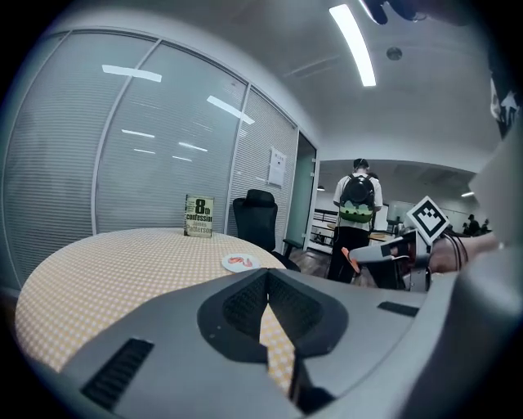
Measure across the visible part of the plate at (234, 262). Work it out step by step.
Actual size ≈ 15.3 cm
Opposite edges: (221, 263), (259, 263)
Apparent size = 259 - 221 = 38 px
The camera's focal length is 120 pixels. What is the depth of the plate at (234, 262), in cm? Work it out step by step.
Depth = focal length * actual size / apparent size = 120 * 15.3 / 38 = 48.3 cm
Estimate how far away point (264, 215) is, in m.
1.29
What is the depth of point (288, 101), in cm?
159.9
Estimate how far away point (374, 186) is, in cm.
98.6
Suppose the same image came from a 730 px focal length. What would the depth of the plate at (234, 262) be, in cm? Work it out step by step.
Depth = focal length * actual size / apparent size = 730 * 15.3 / 38 = 293.9 cm
